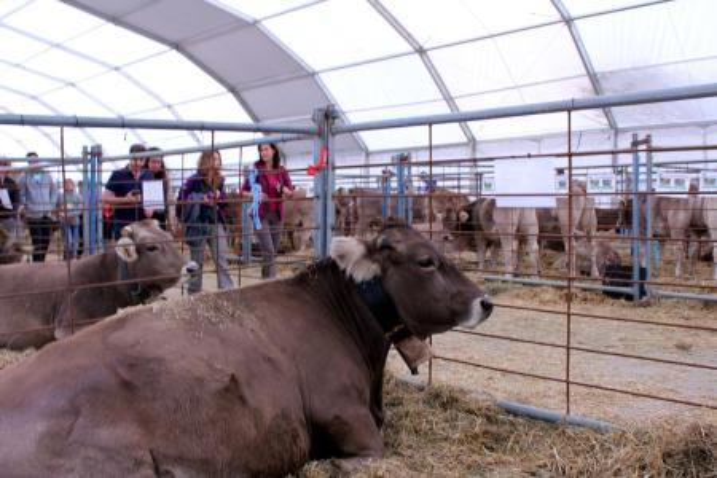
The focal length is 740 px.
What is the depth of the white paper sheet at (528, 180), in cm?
439.1
